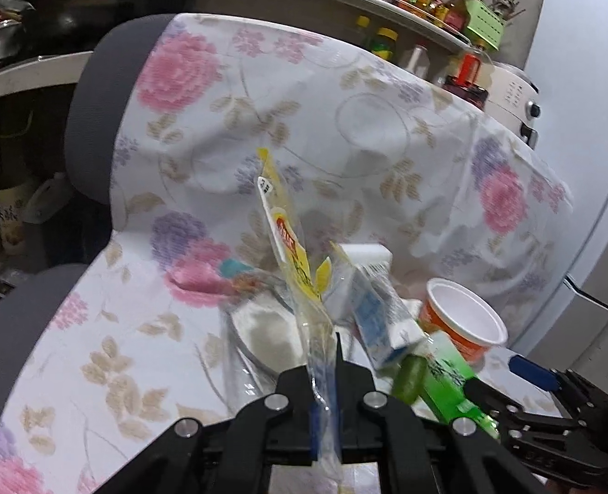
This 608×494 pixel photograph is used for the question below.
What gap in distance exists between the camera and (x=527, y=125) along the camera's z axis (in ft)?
1.774

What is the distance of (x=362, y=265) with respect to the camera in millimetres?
342

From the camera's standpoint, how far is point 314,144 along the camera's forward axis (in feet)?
0.989

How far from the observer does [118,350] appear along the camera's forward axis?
0.747 ft

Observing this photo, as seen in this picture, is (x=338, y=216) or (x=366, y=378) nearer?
(x=366, y=378)

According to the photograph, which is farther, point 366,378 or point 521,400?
point 521,400

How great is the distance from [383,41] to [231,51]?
21.24 inches

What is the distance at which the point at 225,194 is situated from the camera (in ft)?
1.039

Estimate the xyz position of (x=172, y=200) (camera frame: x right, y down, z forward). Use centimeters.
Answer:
(-15.9, -5.9, 31.7)

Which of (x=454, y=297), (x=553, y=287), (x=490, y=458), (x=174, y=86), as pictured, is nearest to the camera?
(x=490, y=458)

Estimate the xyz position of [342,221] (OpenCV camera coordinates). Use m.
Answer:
(0.047, -0.031, 0.343)

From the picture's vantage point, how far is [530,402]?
291 millimetres

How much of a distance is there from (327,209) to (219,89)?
0.192 m

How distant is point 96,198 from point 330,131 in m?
0.317

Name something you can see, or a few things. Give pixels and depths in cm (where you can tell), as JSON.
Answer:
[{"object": "white fridge", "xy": [600, 150]}, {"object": "bowl", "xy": [463, 316]}, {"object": "floral cloth", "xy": [322, 118], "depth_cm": 29.6}]

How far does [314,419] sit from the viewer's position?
0.069 metres

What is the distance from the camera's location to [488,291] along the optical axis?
1.373 feet

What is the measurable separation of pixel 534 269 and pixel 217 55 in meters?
0.601
